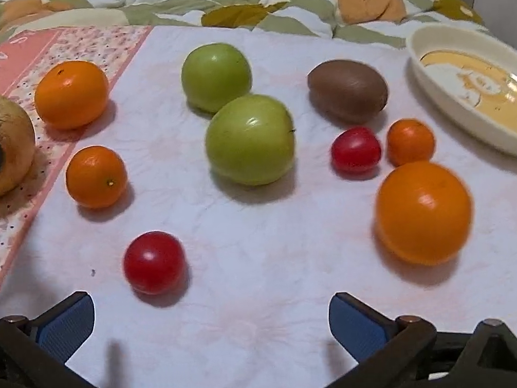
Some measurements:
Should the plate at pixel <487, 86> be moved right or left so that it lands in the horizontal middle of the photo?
left
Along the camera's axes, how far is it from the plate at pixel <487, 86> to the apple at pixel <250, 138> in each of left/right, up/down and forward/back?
left 261mm, down 85mm, back 95mm
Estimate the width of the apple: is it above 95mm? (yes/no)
no
